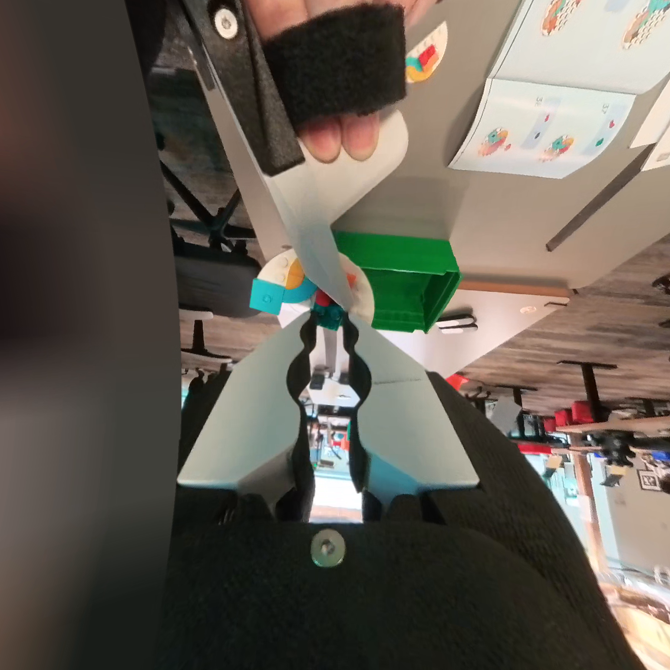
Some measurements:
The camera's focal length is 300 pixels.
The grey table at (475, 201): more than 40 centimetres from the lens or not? yes
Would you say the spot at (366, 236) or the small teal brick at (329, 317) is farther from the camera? the spot at (366, 236)
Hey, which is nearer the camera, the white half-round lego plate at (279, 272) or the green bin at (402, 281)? the white half-round lego plate
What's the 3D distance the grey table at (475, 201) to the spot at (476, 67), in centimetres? 19.9 centimetres
